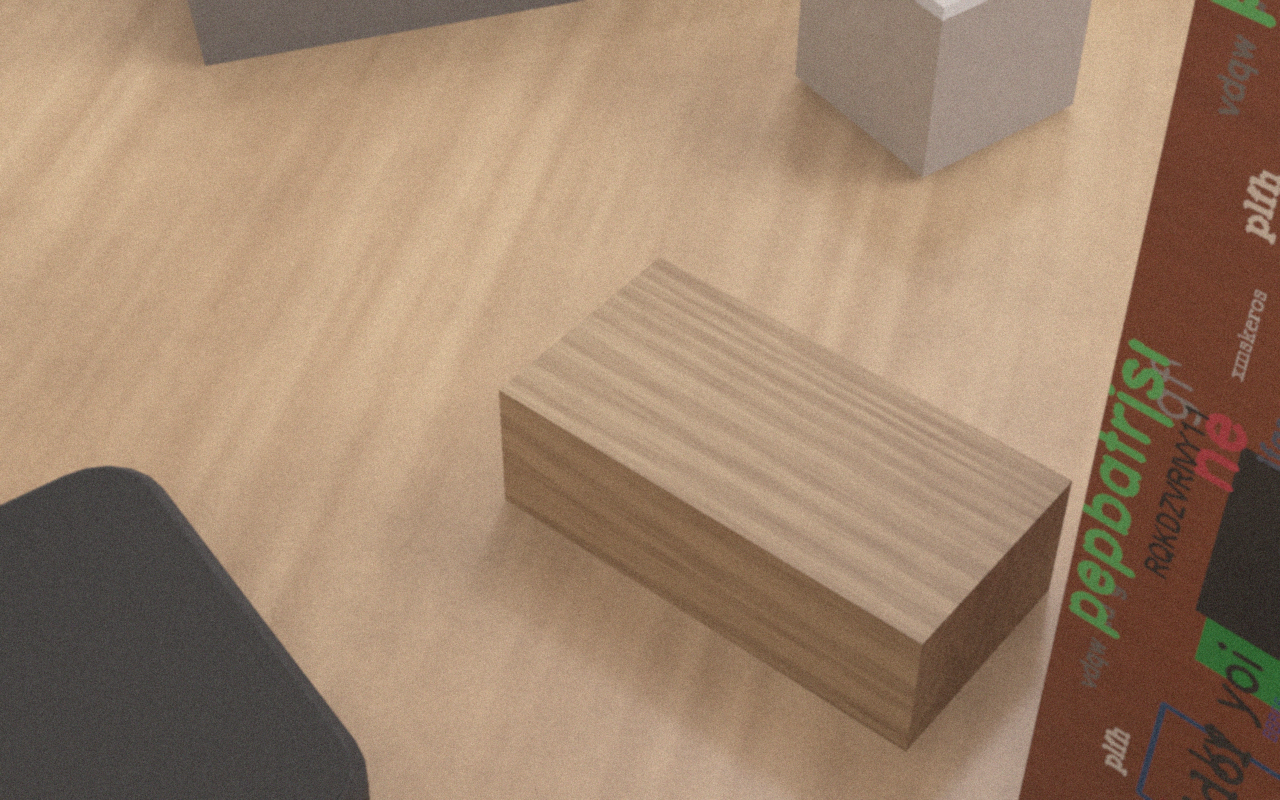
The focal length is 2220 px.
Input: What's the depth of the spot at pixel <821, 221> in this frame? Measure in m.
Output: 0.348m
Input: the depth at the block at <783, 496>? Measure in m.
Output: 0.278m
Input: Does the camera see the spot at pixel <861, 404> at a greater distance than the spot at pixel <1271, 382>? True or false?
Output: True
